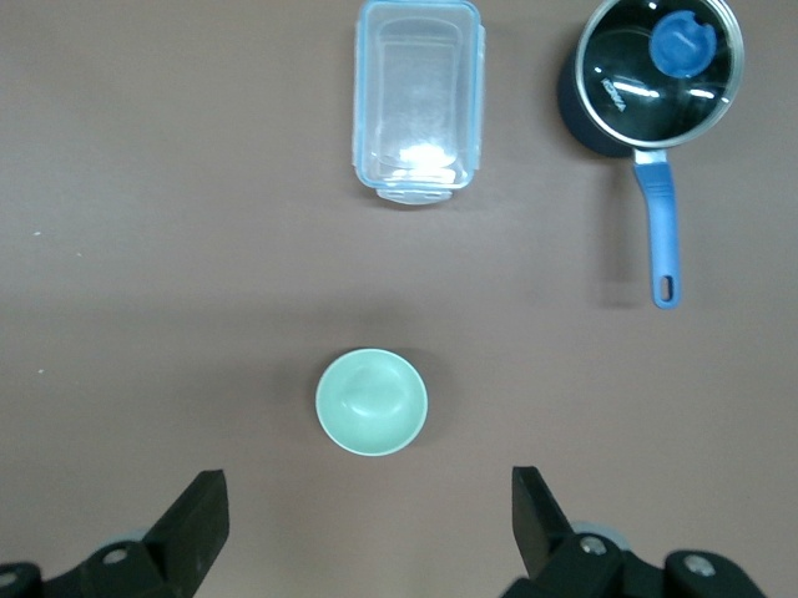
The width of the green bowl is 13.7 cm.
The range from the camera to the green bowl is 63.5 cm.
